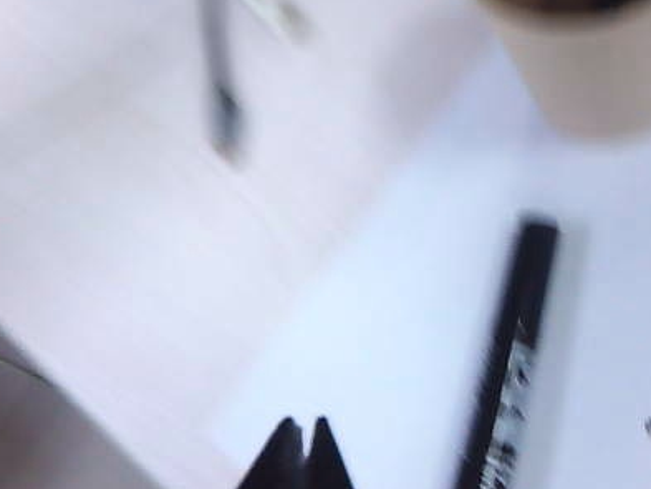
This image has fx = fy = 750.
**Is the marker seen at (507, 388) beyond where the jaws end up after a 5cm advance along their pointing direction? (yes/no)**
yes

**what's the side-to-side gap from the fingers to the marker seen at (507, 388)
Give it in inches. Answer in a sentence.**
To line the gripper up with the marker seen at (507, 388), it needs to move 1.9in to the right.

